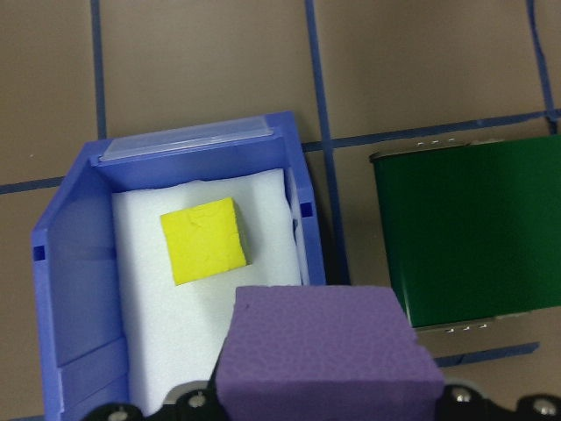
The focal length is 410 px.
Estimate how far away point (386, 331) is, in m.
0.138
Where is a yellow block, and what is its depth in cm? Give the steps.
Pixel: (202, 232)
Endpoints: (168, 250), (238, 231)
Span in pixels = sqrt((238 - 168)^2 + (250 - 231)^2) = 73 px
Actual span: about 5.9 cm
Distance from the camera = focal length * actual span / span in pixels = 410 * 5.9 / 73 = 33.1 cm
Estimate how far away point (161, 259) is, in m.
0.386
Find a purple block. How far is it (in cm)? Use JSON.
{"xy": [312, 353], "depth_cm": 12.8}
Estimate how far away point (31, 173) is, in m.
0.432
